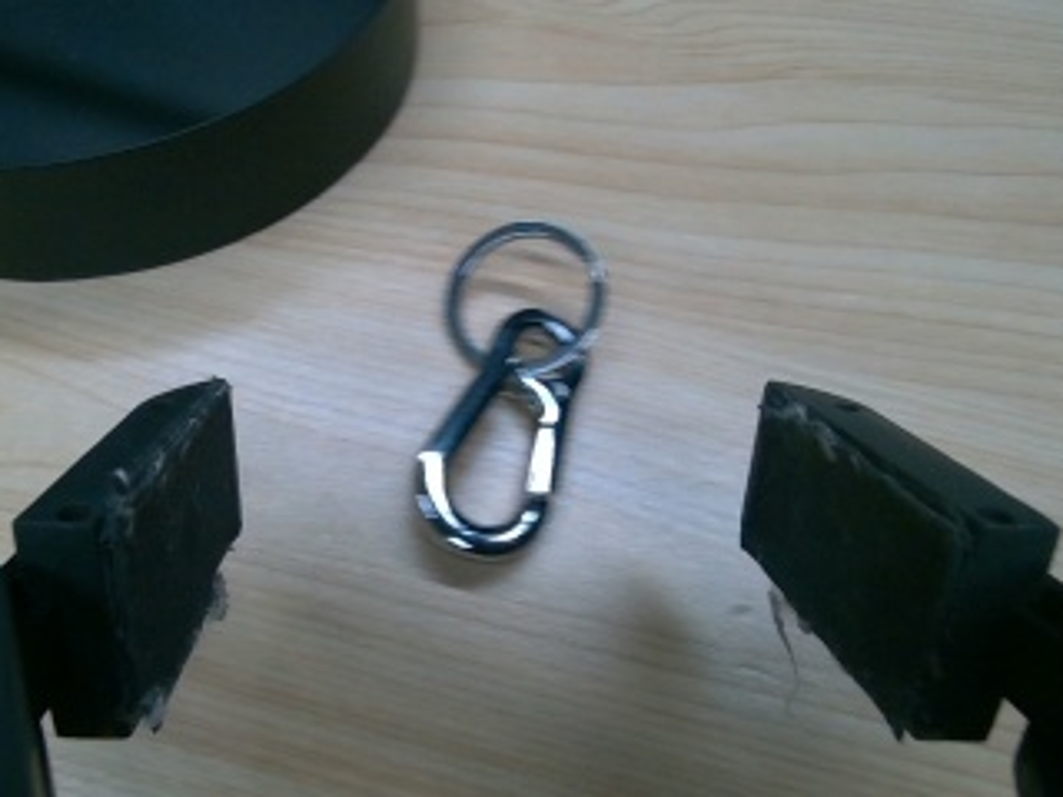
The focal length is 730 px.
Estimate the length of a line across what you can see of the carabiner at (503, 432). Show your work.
Actual span ≈ 2.0 cm
Edge pixels: (449, 419), (558, 447)
Apparent span = √((558 − 449)² + (447 − 419)²) = 113 px
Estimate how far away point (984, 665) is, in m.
0.07
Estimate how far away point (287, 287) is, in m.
0.14
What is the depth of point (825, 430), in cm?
7.9
